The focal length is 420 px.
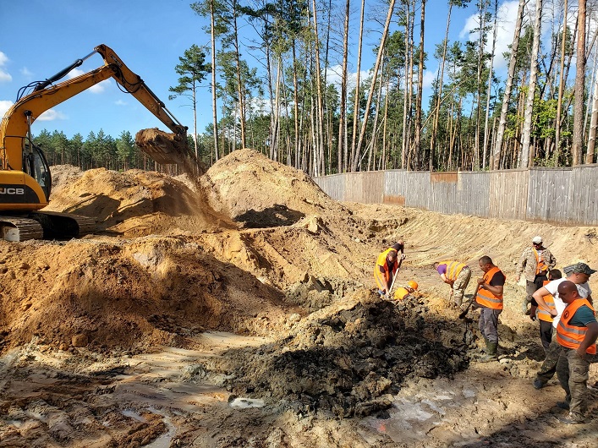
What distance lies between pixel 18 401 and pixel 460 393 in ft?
16.8

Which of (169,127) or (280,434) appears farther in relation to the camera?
(169,127)

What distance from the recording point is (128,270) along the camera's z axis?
7934 millimetres

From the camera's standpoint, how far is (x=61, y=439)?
12.9 ft

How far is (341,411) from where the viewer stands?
4574 mm

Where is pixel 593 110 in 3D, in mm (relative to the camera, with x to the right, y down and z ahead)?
(9535, -3685, 13648)

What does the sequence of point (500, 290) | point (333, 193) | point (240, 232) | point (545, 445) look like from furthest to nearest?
1. point (333, 193)
2. point (240, 232)
3. point (500, 290)
4. point (545, 445)

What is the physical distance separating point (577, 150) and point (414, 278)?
6806 mm

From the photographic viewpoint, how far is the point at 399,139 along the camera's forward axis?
4881 centimetres

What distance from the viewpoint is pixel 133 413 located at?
448 centimetres

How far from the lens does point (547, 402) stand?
4.96m

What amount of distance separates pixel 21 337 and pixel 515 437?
6.60 meters

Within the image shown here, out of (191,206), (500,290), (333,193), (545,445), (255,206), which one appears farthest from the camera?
(333,193)

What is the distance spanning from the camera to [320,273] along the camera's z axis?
39.8ft

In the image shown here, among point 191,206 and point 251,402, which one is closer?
point 251,402

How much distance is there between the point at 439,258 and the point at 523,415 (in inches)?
364

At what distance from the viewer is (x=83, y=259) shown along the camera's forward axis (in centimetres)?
775

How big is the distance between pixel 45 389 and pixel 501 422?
17.1 ft

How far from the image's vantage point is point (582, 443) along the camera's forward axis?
411 cm

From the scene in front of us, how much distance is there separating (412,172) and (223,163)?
9772 millimetres

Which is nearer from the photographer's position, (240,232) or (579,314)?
(579,314)

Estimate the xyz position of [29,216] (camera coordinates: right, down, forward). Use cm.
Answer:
(-706, -19, 1102)

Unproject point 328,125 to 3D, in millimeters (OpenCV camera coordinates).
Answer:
(2879, -9582, 40969)
